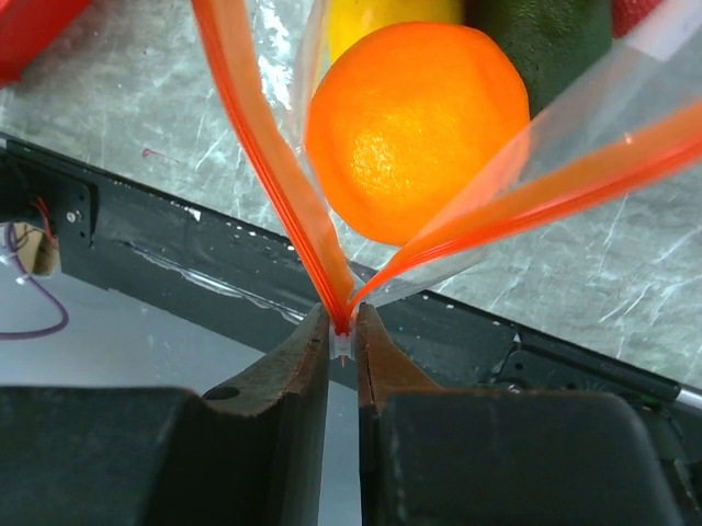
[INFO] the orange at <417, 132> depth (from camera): 12 centimeters
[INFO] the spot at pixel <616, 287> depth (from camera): 30 centimeters
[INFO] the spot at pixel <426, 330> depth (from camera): 36 centimeters
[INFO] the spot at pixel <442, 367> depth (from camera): 36 centimeters
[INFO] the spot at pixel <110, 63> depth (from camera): 37 centimeters
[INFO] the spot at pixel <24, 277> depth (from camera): 49 centimeters
